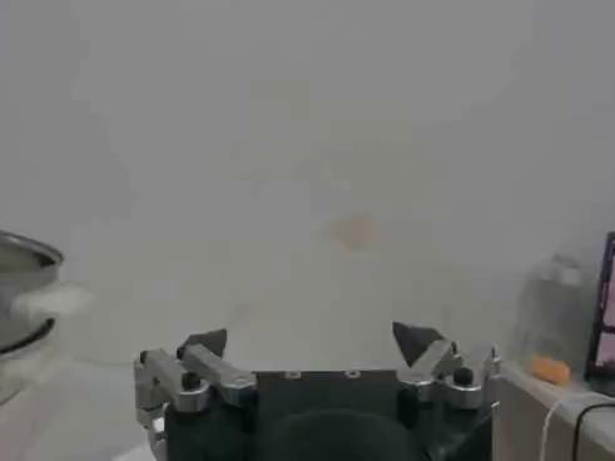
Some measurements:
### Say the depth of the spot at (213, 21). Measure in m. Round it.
0.68 m

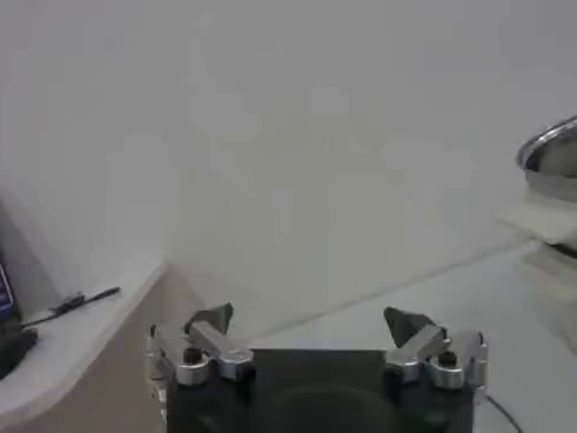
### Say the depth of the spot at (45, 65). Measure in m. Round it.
0.60 m

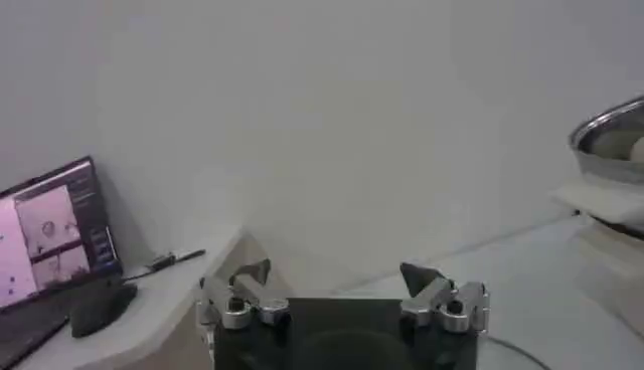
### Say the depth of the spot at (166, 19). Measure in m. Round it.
0.59 m

